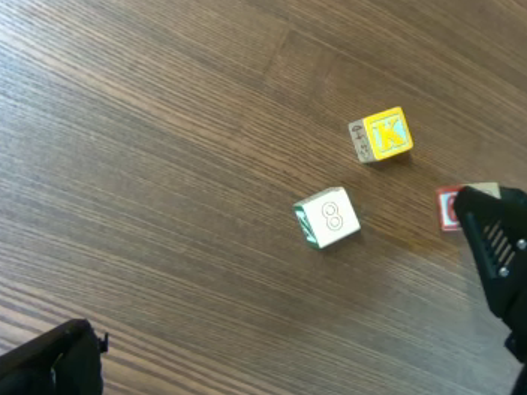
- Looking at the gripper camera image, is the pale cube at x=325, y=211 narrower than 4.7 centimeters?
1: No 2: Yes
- 2
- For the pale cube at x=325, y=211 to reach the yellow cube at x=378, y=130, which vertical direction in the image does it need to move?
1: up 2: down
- 1
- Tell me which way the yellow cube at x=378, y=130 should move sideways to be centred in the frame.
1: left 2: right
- 1
